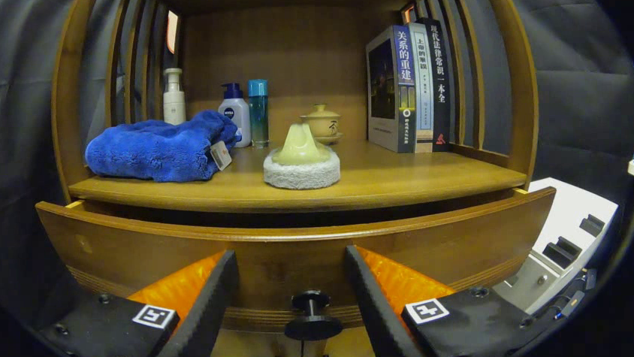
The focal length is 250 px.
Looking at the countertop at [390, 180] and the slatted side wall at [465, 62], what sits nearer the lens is the countertop.
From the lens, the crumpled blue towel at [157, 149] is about 212 millimetres away.
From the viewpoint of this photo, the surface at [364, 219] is 216 millimetres away.
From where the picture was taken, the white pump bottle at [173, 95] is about 397 millimetres away.
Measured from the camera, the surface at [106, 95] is 234 millimetres away.
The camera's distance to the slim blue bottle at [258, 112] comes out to 446 millimetres.
